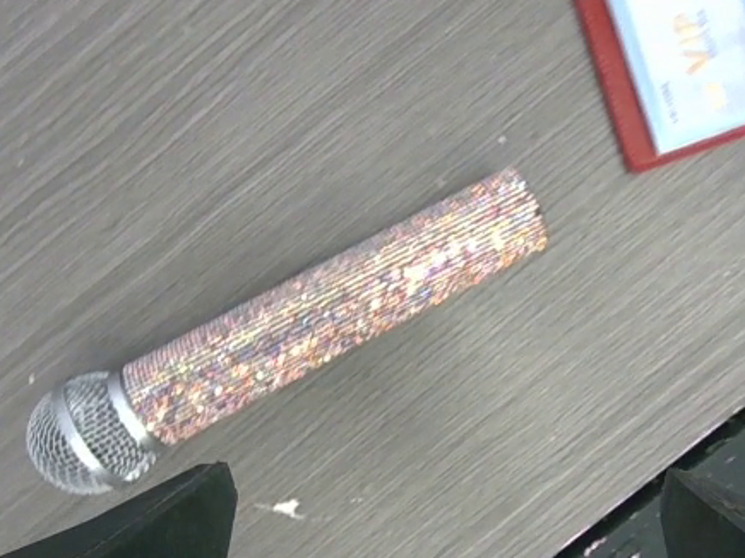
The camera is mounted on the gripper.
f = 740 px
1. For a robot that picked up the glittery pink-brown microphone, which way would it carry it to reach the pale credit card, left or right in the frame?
right
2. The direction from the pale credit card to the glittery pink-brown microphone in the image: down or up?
down
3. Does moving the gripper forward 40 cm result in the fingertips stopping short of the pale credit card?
no
